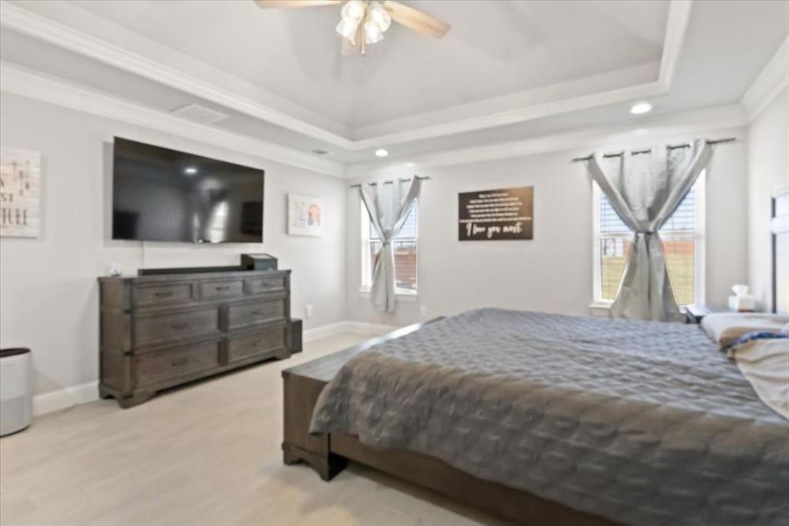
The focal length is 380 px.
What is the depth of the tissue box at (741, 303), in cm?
302.7
